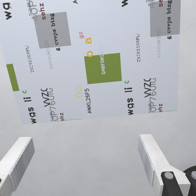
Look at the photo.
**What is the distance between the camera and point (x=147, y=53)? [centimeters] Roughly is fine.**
Looks like 29 cm.

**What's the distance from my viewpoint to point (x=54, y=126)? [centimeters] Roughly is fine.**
34 cm.

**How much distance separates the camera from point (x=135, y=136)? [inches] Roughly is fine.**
Close to 13 in.

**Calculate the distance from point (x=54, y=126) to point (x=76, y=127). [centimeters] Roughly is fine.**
It comes to 4 cm.

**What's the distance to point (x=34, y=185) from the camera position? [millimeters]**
382 mm.

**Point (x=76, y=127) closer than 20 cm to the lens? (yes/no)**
No

